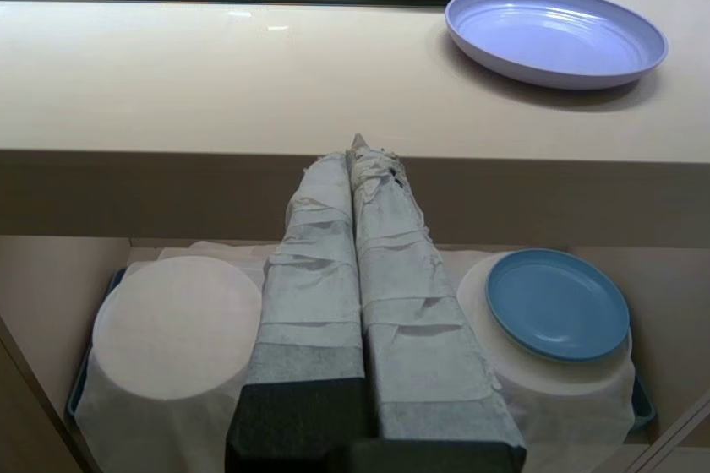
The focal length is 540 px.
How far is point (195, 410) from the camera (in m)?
0.688
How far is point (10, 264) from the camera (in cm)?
56.1
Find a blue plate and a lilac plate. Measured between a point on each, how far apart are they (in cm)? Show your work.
Blue plate: at (559, 310), depth ≈ 77.5 cm
Lilac plate: at (544, 34), depth ≈ 53.7 cm
Difference in the image plane ≈ 34.9 cm
Depth difference = 77.5 - 53.7 = 23.8 cm
Total distance = sqrt(difference in the image plane^2 + depth difference^2) = sqrt(34.9^2 + 23.8^2) = 42.2 cm
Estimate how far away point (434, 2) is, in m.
0.595
